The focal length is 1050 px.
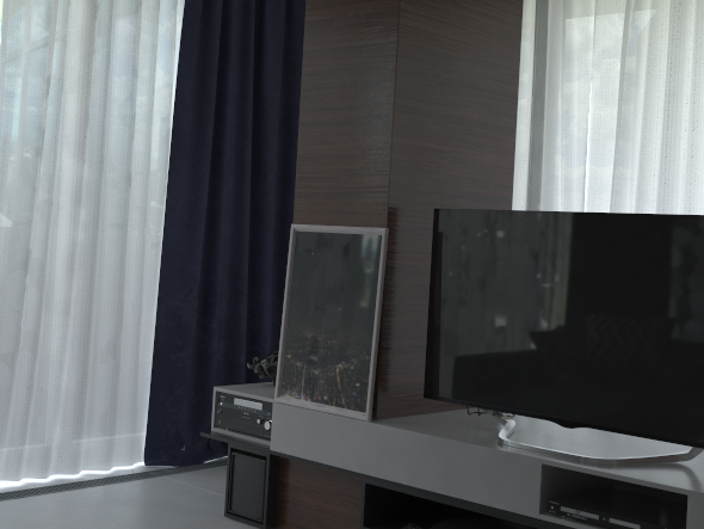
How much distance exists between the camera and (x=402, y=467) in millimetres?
3706

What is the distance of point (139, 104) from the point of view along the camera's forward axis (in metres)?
5.09

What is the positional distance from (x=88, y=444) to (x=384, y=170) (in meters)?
2.13

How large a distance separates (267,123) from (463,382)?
7.55 feet

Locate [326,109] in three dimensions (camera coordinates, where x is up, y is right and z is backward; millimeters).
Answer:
(604, -100, -4083)

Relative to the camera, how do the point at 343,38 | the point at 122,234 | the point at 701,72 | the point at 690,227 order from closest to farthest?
1. the point at 690,227
2. the point at 343,38
3. the point at 701,72
4. the point at 122,234

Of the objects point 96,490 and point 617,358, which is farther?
point 96,490

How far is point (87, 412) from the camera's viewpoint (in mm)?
4975

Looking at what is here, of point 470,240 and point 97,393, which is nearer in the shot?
point 470,240

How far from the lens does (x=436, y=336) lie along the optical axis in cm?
388

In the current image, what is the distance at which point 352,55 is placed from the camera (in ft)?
13.1

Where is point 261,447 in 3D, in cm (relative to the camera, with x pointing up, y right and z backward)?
(-72, -36, -422)

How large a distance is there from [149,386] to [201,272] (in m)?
0.63

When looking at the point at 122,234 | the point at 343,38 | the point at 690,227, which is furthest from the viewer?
the point at 122,234

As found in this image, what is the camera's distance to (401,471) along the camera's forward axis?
371 centimetres

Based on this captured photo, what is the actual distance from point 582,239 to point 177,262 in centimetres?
242

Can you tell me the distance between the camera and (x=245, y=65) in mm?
5460

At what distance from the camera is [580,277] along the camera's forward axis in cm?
347

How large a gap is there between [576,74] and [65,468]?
3037 mm

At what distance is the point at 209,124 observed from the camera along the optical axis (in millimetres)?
5292

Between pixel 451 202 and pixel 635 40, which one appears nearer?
pixel 451 202

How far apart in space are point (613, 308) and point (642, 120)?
1.70 m

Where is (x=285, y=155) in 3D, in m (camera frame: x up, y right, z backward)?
(0.60, -0.36, -5.76)
